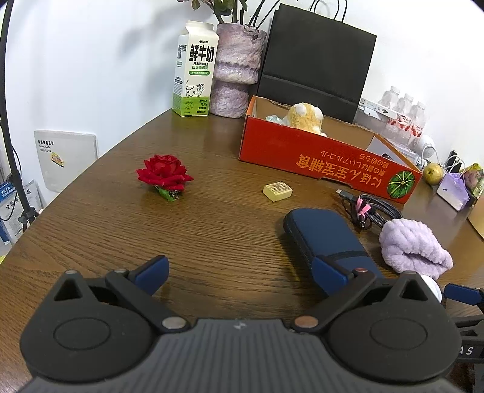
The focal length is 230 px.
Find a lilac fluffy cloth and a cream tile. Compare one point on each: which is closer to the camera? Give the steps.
Lilac fluffy cloth: at (414, 248), depth ≈ 17.4 cm
Cream tile: at (277, 191), depth ≈ 26.2 cm
Compare the depths: 17.4 < 26.2
Closer: lilac fluffy cloth
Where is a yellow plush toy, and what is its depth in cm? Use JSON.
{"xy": [305, 116], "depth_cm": 33.5}
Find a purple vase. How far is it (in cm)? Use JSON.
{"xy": [236, 69], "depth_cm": 45.1}
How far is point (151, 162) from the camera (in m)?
0.226
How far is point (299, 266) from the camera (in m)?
0.189
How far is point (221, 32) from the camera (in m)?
0.409
